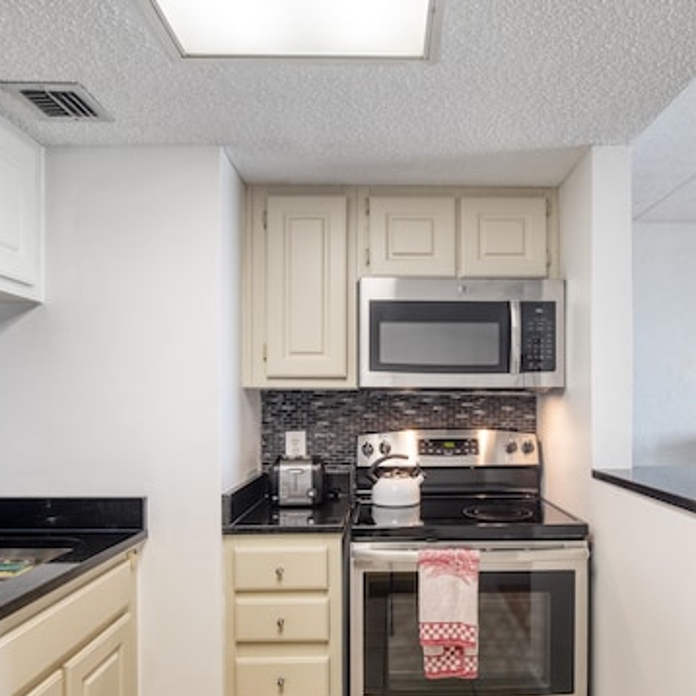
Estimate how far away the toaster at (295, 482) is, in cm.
238.3
